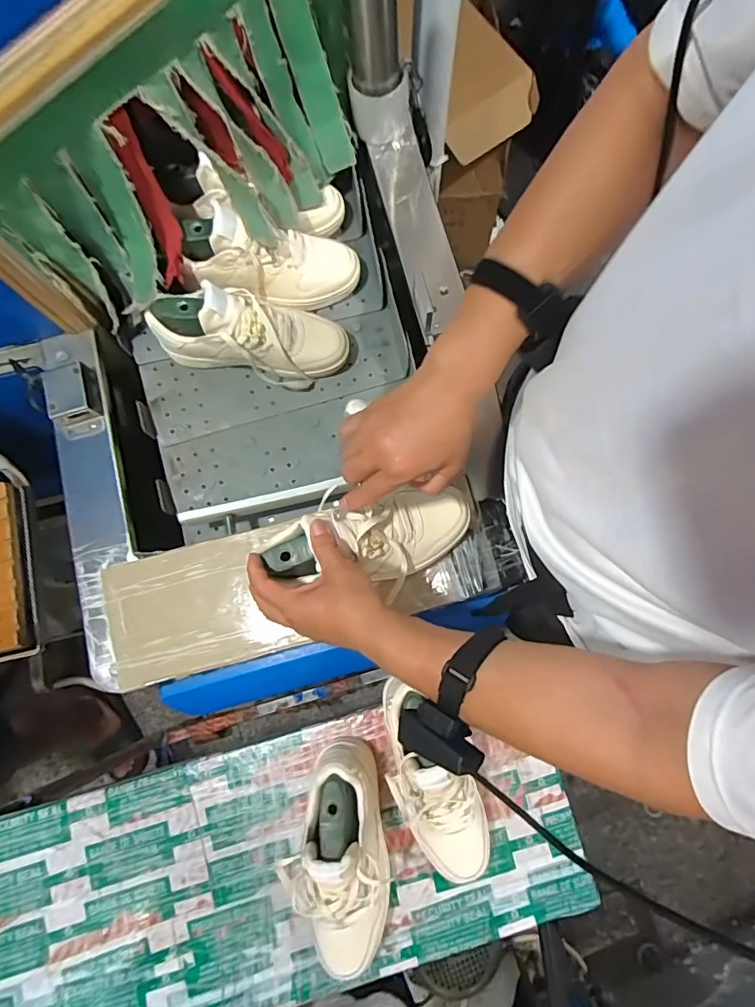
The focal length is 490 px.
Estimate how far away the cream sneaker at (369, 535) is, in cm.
56.6
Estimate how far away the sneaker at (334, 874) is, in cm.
59.3
